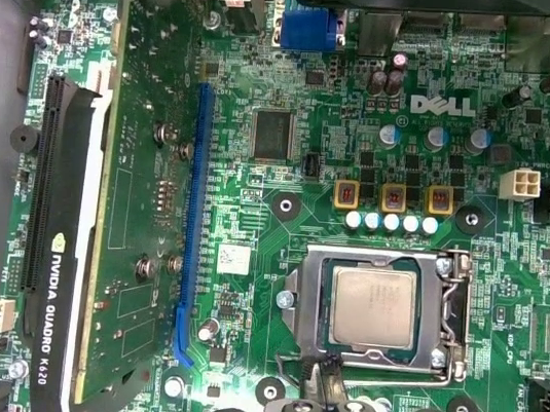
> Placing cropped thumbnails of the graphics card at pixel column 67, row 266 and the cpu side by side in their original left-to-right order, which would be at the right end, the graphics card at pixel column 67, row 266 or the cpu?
the cpu
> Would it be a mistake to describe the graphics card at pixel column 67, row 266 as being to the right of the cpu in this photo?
yes
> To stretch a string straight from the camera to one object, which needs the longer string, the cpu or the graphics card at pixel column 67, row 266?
the cpu
